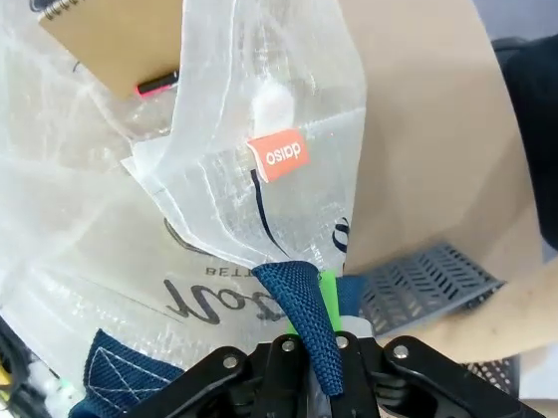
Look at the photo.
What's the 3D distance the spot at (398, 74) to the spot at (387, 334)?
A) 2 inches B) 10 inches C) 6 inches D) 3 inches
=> B
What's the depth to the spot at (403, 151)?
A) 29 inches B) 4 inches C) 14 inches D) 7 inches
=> C
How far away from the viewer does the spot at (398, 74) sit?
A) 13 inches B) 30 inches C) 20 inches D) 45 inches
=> A
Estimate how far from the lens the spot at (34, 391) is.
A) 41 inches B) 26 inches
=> B
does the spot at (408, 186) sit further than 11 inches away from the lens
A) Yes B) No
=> A
